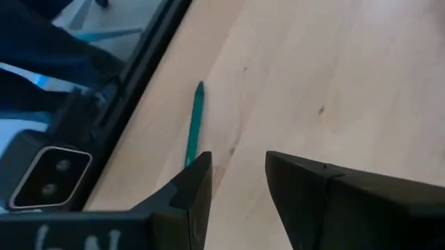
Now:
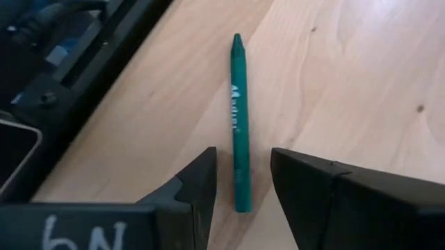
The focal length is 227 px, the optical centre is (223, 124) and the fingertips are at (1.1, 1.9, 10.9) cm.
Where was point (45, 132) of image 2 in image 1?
[93, 155]
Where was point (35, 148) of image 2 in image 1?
[88, 165]
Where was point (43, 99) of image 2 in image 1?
[91, 136]
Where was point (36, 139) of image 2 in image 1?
[89, 159]
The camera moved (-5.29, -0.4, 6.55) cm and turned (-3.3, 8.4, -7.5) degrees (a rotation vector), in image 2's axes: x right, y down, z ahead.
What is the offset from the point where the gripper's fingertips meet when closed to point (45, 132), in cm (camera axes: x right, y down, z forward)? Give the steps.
Same point in image 1: (93, 155)
Lens distortion: small
Without the rotation = (93, 155) rotated by (3.3, -8.4, 7.5) degrees = (43, 123)
Shift in y = 123 - 132 = -9 px, too small to triangulate
Depth by eye ≈ 10.5 cm
Right of the camera = (x - centre x) * depth / focal length = (45 - 223) * 10.5 / 227 = -8.2 cm
Down from the camera = (y - centre y) * depth / focal length = (132 - 124) * 10.5 / 227 = 0.4 cm
From the fingertips = (right, down, depth) - fingertips = (-8.2, 0.4, 10.5) - (1.1, 1.9, 10.9) = (-9.3, -1.5, -0.4) cm
If I closed now, would that point be between the fingertips? no
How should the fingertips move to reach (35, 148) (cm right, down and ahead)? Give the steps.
Same point in image 1: (88, 165)
Lens distortion: small, but the shift is too small to rely on once the turn is undone
Depth by eye ≈ 10.3 cm
Right of the camera ≈ -8.7 cm
Down from the camera ≈ 1.1 cm
From the fingertips = (right, down, depth) - fingertips = (-8.7, 1.1, 10.3) - (1.1, 1.9, 10.9) = (-9.8, -0.8, -0.6) cm
If I closed now, would that point be between the fingertips? no
